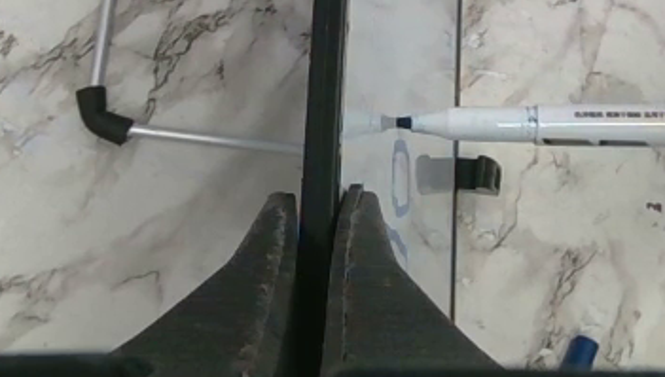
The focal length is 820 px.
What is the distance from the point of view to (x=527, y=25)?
0.387 meters

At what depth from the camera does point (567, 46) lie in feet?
1.288

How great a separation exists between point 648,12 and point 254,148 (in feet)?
0.737

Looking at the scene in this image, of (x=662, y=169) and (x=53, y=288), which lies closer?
(x=53, y=288)

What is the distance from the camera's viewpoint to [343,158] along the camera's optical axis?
0.137 m

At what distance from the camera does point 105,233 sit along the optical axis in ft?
1.017

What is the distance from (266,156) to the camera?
334 millimetres

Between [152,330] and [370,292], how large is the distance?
0.082 ft

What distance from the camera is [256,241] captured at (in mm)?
117

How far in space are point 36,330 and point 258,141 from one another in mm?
107

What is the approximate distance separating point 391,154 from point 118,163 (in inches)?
6.43

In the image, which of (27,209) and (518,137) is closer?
(518,137)

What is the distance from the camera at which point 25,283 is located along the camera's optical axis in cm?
29.9

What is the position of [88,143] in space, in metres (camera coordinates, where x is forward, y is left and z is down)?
(0.311, 0.092, -0.018)

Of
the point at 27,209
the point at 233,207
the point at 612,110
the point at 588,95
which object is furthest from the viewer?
the point at 588,95

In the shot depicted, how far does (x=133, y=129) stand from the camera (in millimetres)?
314

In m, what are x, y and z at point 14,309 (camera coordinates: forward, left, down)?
(0.297, 0.112, 0.042)

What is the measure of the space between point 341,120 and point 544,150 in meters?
0.264

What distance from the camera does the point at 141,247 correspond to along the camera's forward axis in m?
0.314

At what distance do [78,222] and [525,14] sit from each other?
0.224 metres

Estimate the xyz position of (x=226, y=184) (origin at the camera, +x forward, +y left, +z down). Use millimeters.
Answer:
(327, 42, -2)

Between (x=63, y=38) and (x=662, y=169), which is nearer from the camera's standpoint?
(x=63, y=38)

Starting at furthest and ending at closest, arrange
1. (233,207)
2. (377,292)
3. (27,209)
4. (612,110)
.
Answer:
(233,207), (27,209), (612,110), (377,292)
